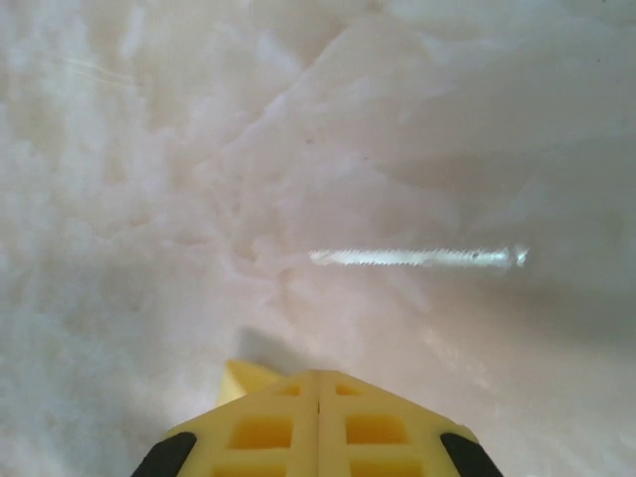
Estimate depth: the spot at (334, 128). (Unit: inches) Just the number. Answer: 5.2
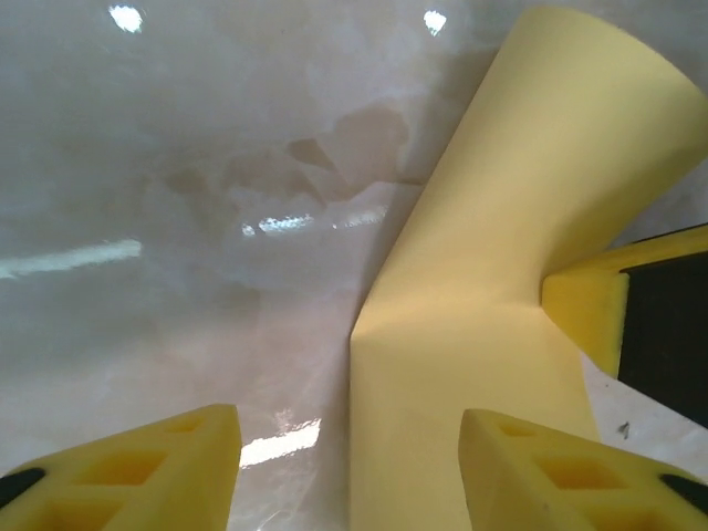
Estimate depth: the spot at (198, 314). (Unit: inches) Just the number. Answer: 5.0
